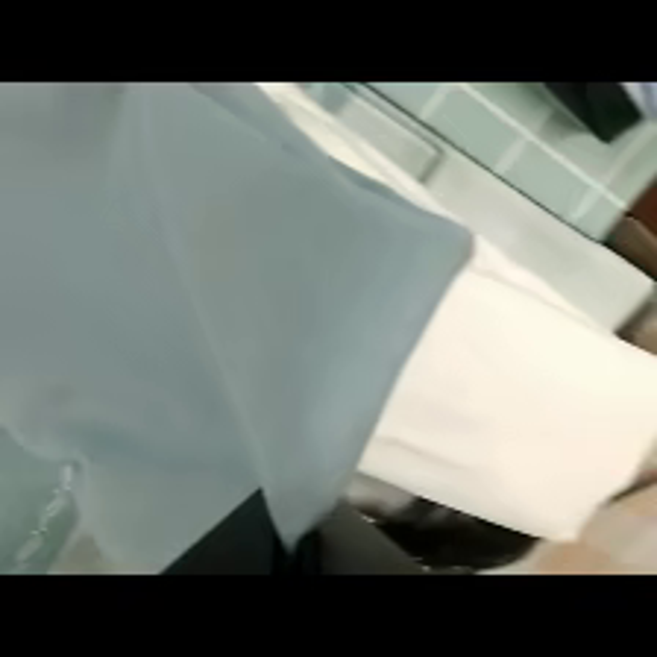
[request] From this vantage point, how far off is the point at column 620, row 277? In millimeters, please. Roughly is fine.
[reply] Roughly 396 mm
[request] Quick one: depth of the point at column 344, row 517? In millimeters, please. Roughly is fine.
[reply] Roughly 161 mm
[request] So how far is the point at column 614, row 183 from the point at column 488, row 189? In millimeters, please. Roughly is fine.
[reply] Roughly 69 mm
[request] distance from camera to the point at column 453, row 130? In millimeters, please. Roughly is fine.
[reply] Roughly 363 mm
[request] The point at column 344, row 517 to the point at column 505, row 151, how far? In millimeters, please. Roughly is fine.
[reply] Roughly 279 mm
[request] Along the viewing direction, how far away is the point at column 593, row 156? In millimeters, please. Roughly is fine.
[reply] Roughly 370 mm
[request] The point at column 453, row 130 is how far from the point at column 620, row 277? In millimeters, please. Roughly is fine.
[reply] Roughly 134 mm
[request] Say whether the point at column 505, row 151 is located less than 800 mm from the camera that shot this.
[reply] Yes
